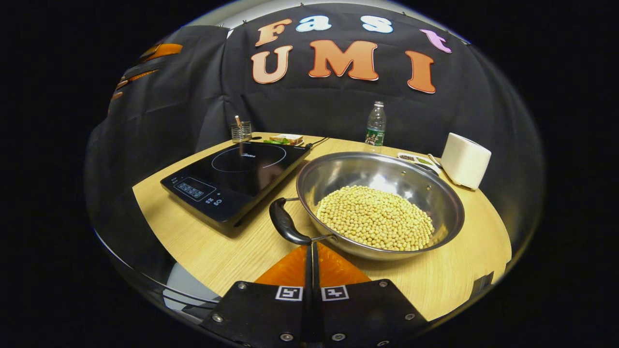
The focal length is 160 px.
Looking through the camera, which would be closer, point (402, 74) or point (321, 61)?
point (402, 74)

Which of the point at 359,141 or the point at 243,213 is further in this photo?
the point at 359,141

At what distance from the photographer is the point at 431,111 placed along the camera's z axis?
0.531 meters

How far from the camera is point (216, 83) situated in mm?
689

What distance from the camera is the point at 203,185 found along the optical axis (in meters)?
0.238

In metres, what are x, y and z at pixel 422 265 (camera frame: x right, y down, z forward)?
(0.165, 0.147, 0.146)

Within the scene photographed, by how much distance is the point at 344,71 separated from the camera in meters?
0.590

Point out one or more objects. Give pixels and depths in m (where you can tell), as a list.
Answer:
- water bottle [375, 123]
- small glass holder [241, 131]
- small dish [415, 158]: 0.483 m
- black induction cooktop [237, 181]: 0.261 m
- steel pot [381, 203]
- sandwich [286, 139]: 0.539 m

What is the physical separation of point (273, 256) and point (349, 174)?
0.236m

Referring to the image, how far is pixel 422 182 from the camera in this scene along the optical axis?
10.32 inches

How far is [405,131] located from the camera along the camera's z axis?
0.645 meters

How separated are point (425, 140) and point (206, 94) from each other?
137.5 cm

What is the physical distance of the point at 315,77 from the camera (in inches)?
25.52

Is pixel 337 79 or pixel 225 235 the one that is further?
pixel 337 79

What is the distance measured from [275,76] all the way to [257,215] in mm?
856

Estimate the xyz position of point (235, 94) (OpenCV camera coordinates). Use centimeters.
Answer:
(-49.6, -61.6, 79.1)

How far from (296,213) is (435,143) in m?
0.811

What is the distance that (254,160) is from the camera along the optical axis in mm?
349
